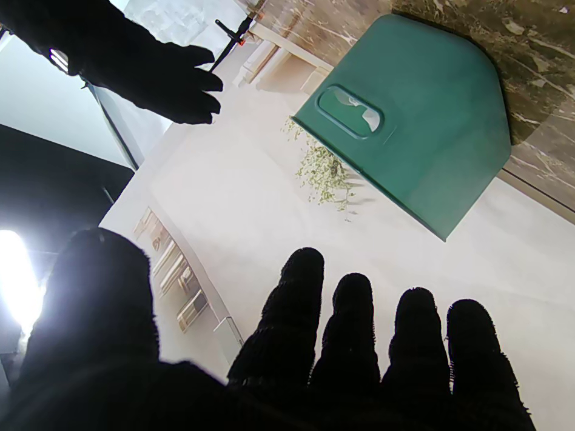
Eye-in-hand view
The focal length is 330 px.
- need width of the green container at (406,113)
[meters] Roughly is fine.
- Approximately 0.14 m.
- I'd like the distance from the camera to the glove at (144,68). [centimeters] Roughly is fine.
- 28 cm, roughly.
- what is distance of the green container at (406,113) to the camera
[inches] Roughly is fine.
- Looks like 11 in.
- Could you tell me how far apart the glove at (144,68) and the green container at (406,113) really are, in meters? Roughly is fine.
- Close to 0.23 m.
